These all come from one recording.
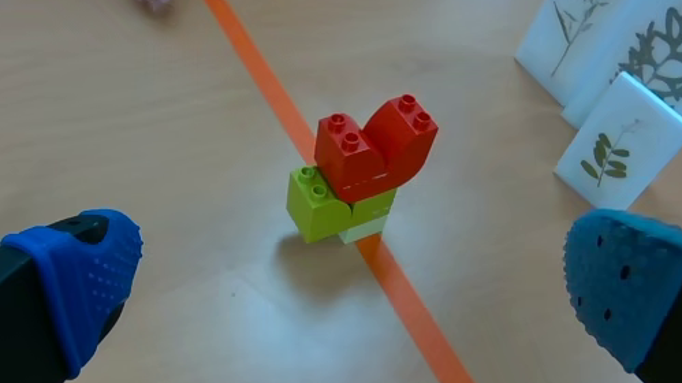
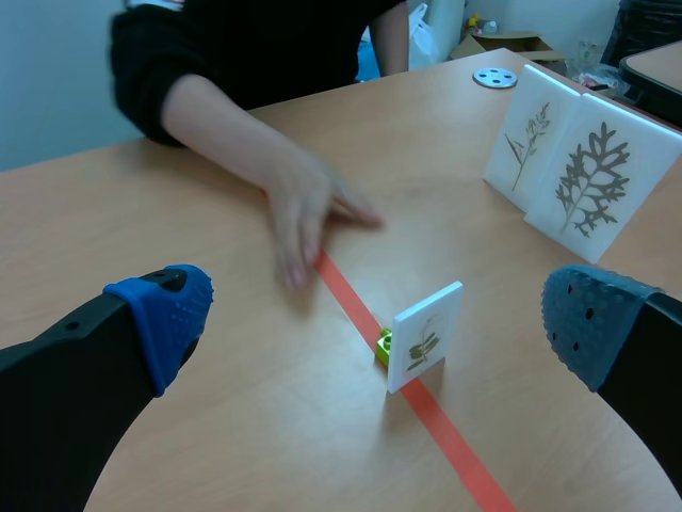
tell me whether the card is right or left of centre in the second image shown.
right
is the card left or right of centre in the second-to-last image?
right
